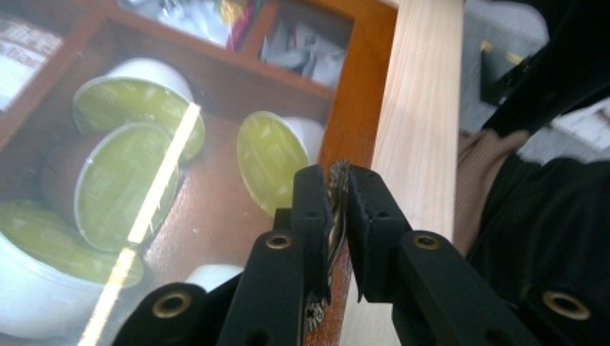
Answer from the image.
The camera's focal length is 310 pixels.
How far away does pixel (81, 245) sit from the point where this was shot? Roughly 11.4 cm.
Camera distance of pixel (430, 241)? Roughly 7.3 cm.
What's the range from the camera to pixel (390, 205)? Estimated at 8.3 cm.
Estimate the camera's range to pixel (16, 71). Pixel (16, 71) sits about 12.6 cm away.
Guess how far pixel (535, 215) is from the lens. The camera is 26.5 cm from pixel (535, 215).
